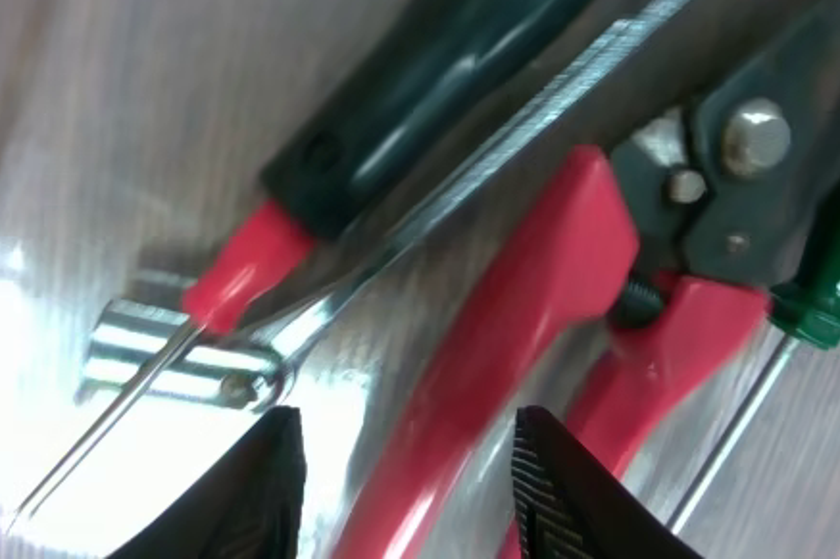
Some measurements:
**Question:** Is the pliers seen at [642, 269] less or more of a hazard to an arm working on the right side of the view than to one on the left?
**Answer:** More.

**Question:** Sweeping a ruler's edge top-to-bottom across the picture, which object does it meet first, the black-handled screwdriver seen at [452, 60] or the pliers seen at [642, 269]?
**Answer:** The black-handled screwdriver.

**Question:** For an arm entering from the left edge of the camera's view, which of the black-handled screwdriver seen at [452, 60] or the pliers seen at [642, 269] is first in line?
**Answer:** The black-handled screwdriver.

